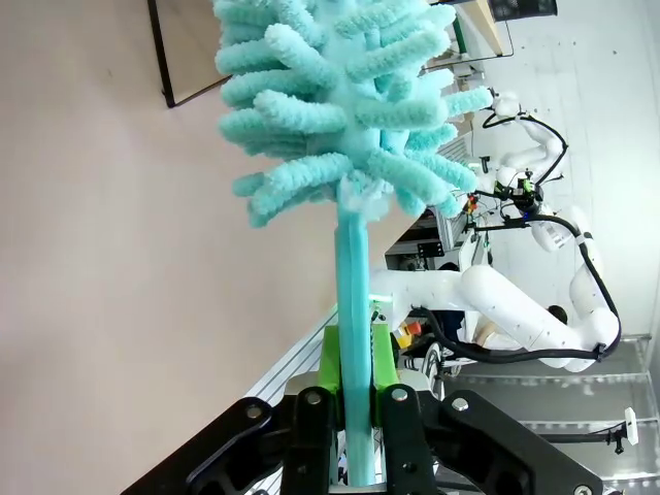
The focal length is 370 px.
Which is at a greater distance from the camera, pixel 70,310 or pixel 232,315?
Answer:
pixel 232,315
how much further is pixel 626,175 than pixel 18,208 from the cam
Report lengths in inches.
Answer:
94.2
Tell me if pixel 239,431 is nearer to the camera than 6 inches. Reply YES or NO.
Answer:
YES
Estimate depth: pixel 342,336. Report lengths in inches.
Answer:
4.5
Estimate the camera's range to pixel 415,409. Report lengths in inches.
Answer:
3.7
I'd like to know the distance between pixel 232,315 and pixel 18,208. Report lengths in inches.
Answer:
11.6
